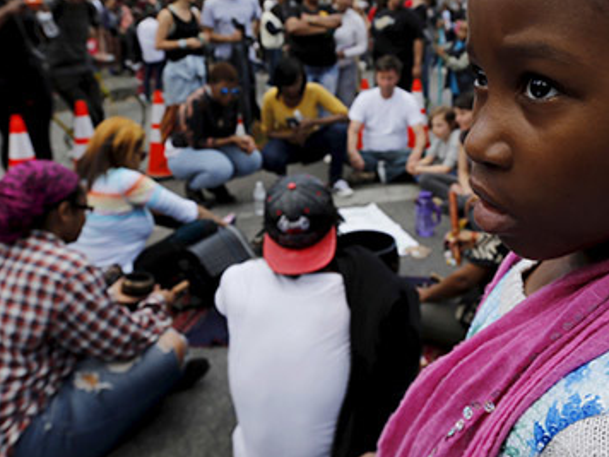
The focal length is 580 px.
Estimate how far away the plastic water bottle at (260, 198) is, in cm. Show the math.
Endpoints: (261, 180), (256, 215)
Actual span: about 31.6 cm
Apparent span = sqrt((261 - 256)^2 + (215 - 180)^2) = 35 px
Depth = focal length * actual span / apparent span = 580 * 31.6 / 35 = 523.7 cm
